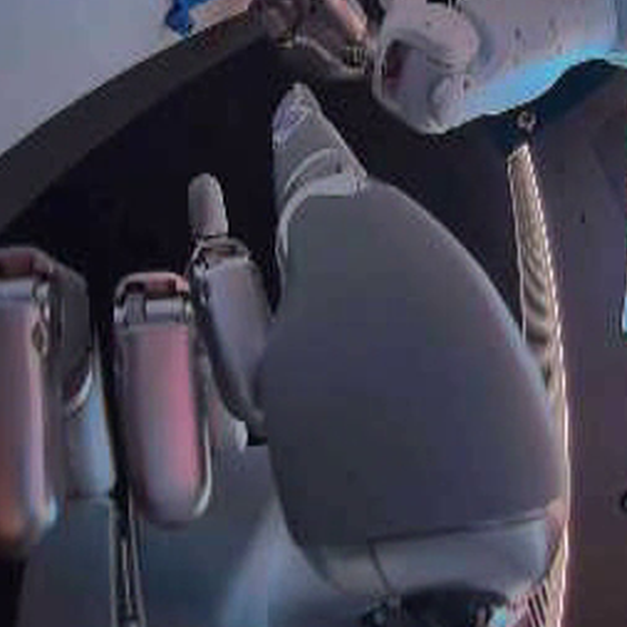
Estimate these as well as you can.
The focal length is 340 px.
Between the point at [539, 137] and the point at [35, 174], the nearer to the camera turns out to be the point at [35, 174].
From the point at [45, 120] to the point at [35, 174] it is 54 mm.
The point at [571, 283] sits 1475 mm from the camera.
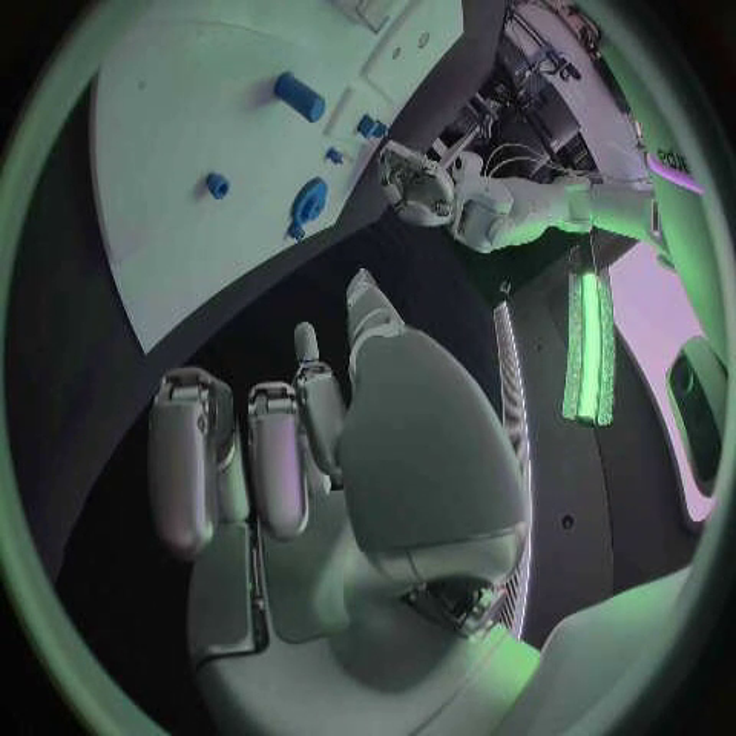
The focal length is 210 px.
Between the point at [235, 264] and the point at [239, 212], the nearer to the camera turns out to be the point at [239, 212].
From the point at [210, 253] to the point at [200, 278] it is 26 mm.
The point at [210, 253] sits 161 mm from the camera.
